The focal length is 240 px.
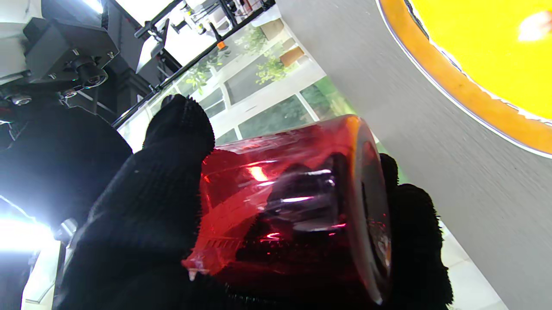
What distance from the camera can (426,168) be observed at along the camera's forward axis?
0.35 m

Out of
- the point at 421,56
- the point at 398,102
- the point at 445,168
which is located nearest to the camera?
the point at 421,56

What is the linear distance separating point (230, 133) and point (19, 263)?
82.04 inches

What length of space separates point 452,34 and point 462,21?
0.01m

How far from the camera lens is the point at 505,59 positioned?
0.14 meters

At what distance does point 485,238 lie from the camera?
0.29 meters

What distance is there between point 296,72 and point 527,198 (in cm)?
67.2

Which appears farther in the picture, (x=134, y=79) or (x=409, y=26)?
(x=134, y=79)

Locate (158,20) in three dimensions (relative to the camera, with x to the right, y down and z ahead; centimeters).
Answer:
(-72.4, -94.1, 152.4)

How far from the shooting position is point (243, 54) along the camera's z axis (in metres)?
0.93

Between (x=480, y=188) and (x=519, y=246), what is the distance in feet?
0.22

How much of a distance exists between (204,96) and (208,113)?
0.365 feet

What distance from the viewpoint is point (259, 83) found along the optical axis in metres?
0.82

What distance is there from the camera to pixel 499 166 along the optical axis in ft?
0.65

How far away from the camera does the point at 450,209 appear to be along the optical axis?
34.4 centimetres

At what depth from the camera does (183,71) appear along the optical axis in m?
1.05

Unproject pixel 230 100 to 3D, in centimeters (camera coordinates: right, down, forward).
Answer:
(-13.7, -22.9, 83.5)

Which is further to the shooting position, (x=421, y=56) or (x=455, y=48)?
(x=421, y=56)

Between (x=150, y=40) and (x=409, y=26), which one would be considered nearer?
(x=409, y=26)

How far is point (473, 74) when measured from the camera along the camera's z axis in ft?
0.56

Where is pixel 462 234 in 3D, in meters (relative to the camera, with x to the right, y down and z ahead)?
(0.293, 0.107, 0.355)

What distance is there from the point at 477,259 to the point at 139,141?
1.09 meters

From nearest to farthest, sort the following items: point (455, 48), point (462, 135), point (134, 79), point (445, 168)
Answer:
point (455, 48)
point (462, 135)
point (445, 168)
point (134, 79)
